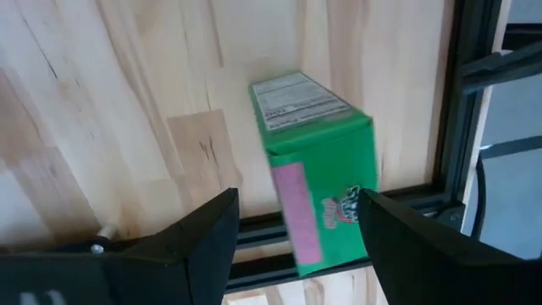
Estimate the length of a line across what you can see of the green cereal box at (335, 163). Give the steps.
Actual span ~ 4.5 cm
Edge pixels: (273, 181), (376, 153)
Span in pixels = sqrt((376 - 273)**2 + (181 - 153)**2) = 107 px
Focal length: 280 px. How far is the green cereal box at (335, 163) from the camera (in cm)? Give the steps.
Distance = focal length * actual span / span in pixels = 280 * 4.5 / 107 = 11.8 cm
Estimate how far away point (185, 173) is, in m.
0.238
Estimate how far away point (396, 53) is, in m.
0.212
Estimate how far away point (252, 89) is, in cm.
20.2
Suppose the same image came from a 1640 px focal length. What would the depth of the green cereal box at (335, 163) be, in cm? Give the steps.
Distance = focal length * actual span / span in pixels = 1640 * 4.5 / 107 = 69.0 cm
